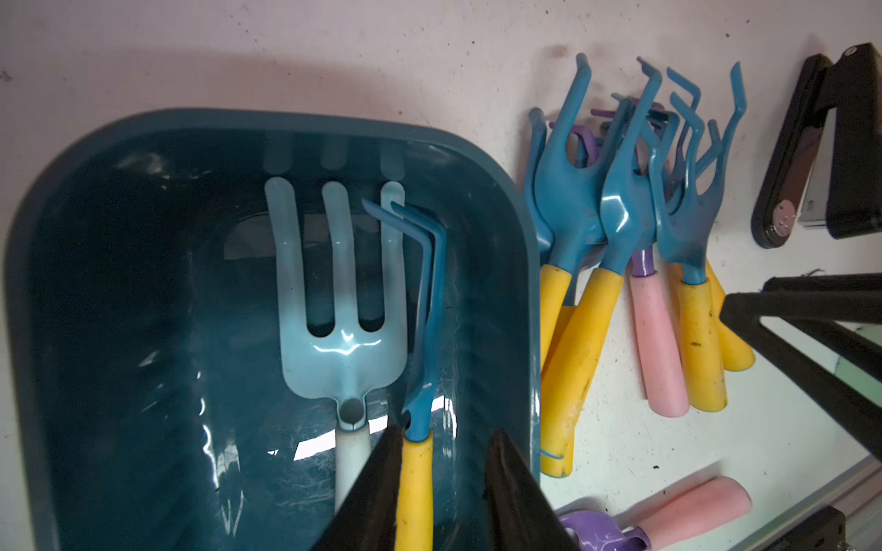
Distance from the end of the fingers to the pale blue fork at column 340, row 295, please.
~0.086 meters.

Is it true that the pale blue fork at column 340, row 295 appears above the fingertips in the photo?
Yes.

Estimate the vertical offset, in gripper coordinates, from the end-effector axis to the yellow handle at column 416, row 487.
0.077 meters down.

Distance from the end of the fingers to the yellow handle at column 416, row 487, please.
~0.085 meters.

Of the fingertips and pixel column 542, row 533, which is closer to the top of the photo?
The fingertips.

